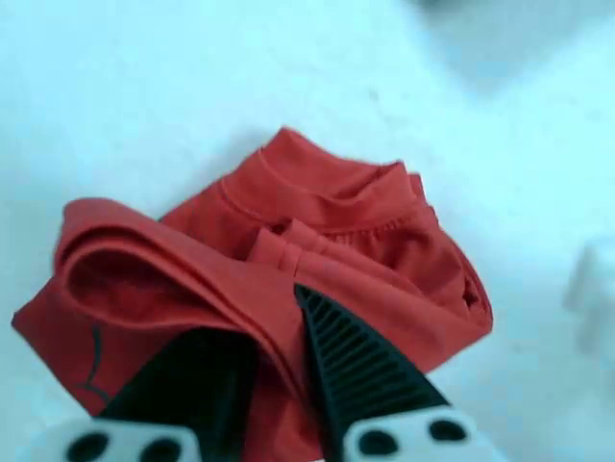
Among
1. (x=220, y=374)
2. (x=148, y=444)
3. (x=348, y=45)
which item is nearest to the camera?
(x=148, y=444)

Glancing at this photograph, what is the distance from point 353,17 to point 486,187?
0.10 metres

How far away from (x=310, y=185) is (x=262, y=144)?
35 millimetres

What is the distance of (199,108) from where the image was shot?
0.635 ft

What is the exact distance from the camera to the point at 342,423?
8.0 centimetres

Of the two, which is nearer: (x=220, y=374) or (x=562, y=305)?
(x=220, y=374)

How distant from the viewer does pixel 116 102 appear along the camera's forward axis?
19.3cm

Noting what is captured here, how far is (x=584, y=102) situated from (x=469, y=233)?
0.07 meters

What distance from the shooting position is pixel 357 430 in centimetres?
7.5

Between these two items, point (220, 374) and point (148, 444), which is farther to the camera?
point (220, 374)

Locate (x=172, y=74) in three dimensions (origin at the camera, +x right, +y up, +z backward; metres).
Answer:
(-0.059, 0.069, -0.192)

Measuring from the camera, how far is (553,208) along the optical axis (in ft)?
0.65

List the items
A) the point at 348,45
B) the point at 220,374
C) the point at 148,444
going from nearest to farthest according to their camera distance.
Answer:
the point at 148,444 < the point at 220,374 < the point at 348,45

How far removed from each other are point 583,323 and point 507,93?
11.3 centimetres

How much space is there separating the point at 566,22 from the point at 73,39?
0.21 metres

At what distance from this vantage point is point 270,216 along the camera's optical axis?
0.17 metres

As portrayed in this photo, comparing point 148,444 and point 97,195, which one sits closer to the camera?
point 148,444

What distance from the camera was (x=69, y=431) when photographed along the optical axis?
7.4cm

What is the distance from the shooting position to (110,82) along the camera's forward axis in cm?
19.2

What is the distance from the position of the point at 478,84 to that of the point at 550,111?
34 millimetres

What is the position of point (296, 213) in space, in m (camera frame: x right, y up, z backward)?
(-0.004, 0.007, -0.169)

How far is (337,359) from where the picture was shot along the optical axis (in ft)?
0.32

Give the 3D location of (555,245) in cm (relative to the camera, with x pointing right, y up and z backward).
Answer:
(11.4, -0.7, -20.0)
